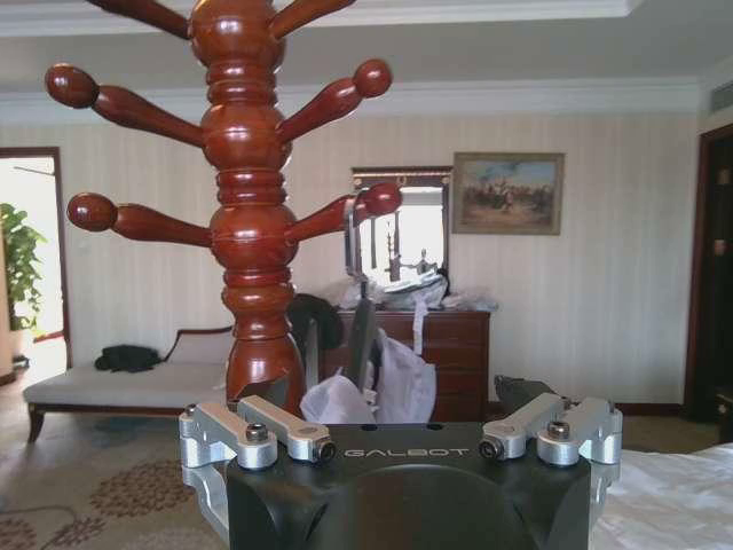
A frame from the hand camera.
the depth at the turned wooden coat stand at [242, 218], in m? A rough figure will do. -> 0.42 metres.
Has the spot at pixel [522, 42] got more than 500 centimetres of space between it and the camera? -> No.
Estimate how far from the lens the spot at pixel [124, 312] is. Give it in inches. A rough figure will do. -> 146 inches.
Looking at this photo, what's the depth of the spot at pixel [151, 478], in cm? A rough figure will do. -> 258 centimetres.
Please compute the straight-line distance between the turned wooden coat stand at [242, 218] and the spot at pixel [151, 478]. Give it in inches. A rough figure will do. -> 107 inches.
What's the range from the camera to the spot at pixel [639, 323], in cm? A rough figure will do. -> 345 centimetres.
